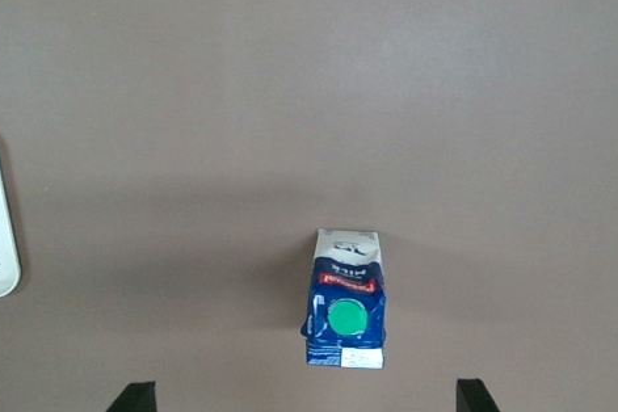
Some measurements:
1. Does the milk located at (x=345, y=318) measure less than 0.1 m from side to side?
yes
